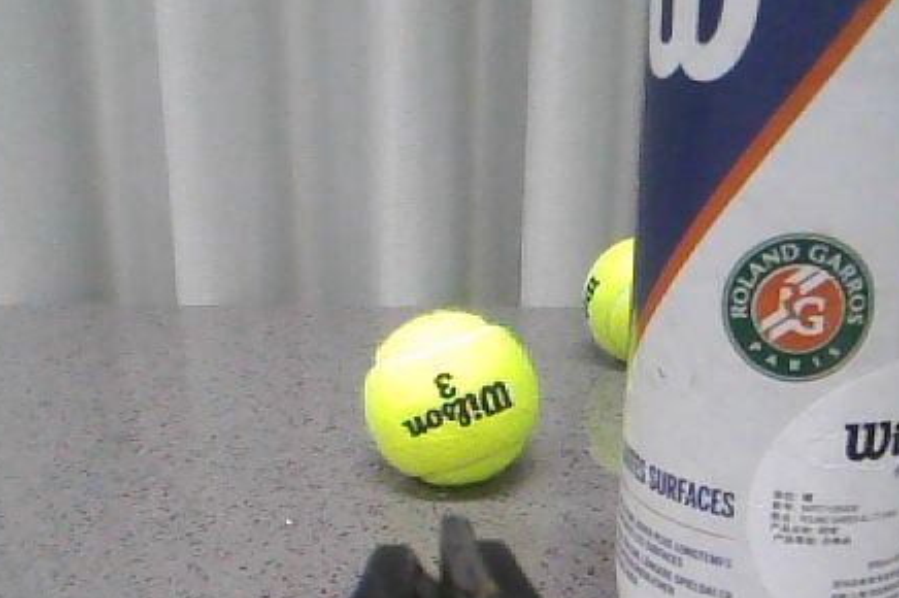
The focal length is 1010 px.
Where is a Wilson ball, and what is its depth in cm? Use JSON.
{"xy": [609, 281], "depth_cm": 52.3}
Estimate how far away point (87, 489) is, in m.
0.398
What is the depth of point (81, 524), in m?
0.369
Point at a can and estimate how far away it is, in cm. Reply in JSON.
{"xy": [819, 106], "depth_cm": 19.2}
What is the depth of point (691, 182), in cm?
20.9
